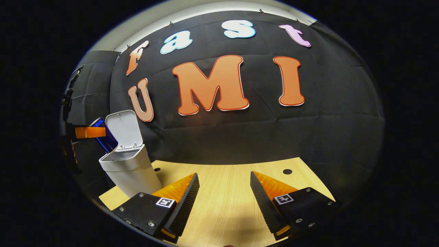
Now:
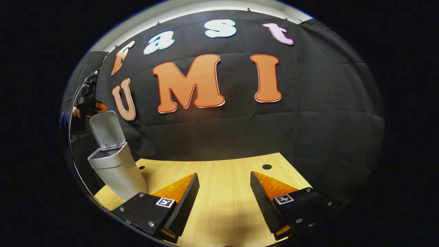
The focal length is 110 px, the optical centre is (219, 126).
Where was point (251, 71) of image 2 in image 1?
[274, 73]
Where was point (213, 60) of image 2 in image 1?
[236, 61]
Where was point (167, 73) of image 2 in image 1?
[188, 73]
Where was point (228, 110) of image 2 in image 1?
[252, 113]
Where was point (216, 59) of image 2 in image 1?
[239, 60]
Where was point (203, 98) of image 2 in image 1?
[227, 101]
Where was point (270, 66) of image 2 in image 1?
[292, 68]
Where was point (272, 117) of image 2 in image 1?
[295, 121]
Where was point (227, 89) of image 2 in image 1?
[251, 91]
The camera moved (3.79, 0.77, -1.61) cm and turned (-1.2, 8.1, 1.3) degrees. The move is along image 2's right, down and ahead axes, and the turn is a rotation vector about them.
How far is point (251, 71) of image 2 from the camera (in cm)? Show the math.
In image 1: (274, 73)
Lens distortion: too large to triangulate
Depth by eye: about 47.3 cm
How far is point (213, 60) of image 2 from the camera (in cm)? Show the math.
In image 1: (236, 61)
Lens distortion: too large to triangulate
Depth by eye: about 45.2 cm
